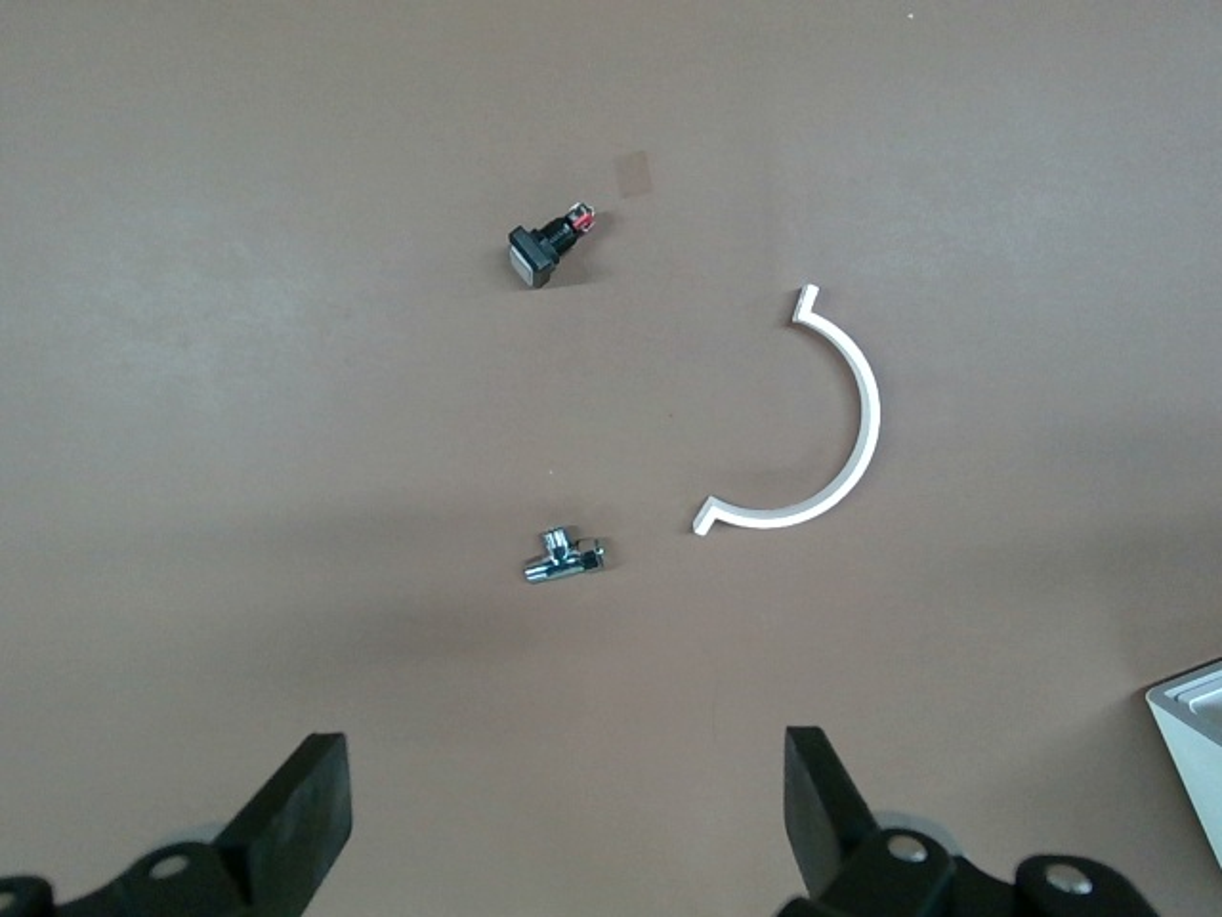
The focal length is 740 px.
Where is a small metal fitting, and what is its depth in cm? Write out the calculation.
Position in the image: (566, 558)
Edges: (531, 558), (602, 544)
Apparent size = √((602 − 531)² + (558 − 544)²) = 72 px
Physical size ≈ 5.7 cm
Depth = focal length × physical size ÷ apparent size = 740 × 5.7 ÷ 72 = 58.6 cm
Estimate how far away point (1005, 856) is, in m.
0.581
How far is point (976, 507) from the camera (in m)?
0.544
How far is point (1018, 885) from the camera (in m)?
0.099
